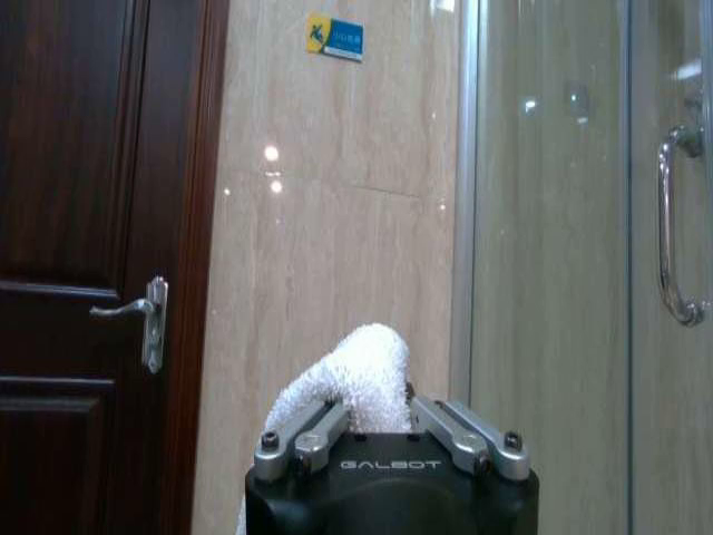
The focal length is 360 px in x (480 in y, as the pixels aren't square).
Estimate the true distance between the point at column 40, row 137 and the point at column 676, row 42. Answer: 108.0 cm
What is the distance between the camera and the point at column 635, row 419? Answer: 40.6 cm
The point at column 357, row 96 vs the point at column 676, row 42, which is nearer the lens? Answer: The point at column 676, row 42
